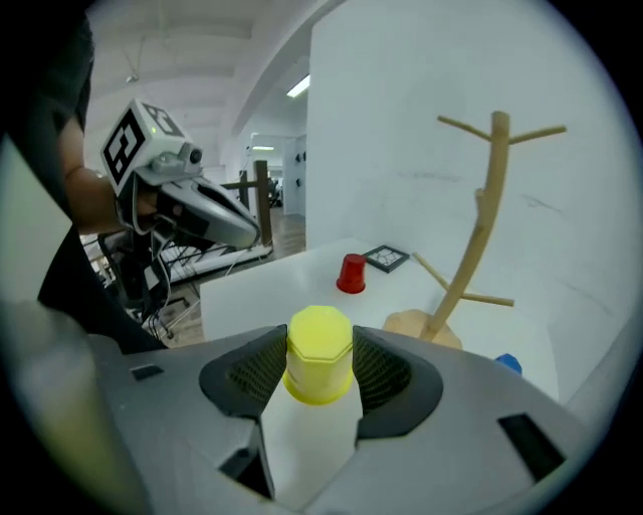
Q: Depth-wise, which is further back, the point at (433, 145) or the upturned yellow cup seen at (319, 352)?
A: My answer is the point at (433, 145).
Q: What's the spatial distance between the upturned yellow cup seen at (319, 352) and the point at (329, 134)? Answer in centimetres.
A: About 84.7 cm, straight-line.
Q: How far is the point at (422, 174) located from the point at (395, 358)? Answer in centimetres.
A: Somewhere around 52.3 cm.
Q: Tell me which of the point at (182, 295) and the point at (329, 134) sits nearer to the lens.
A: It's the point at (329, 134).
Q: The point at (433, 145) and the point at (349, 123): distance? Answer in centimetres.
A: Approximately 37.6 cm.
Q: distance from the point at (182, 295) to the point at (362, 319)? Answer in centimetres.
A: About 199.1 cm, straight-line.
